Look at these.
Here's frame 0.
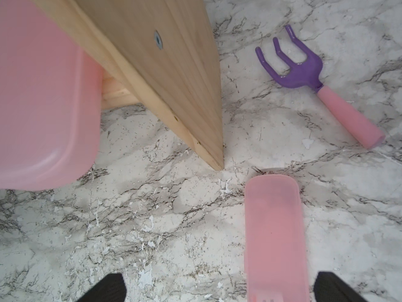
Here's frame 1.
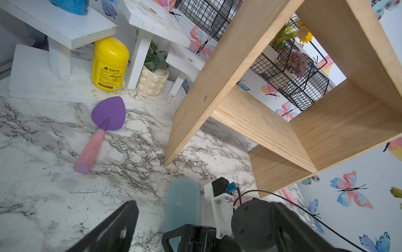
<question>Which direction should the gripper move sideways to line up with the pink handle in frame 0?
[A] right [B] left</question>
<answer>A</answer>
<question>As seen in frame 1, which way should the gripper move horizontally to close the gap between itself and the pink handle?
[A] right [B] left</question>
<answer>B</answer>
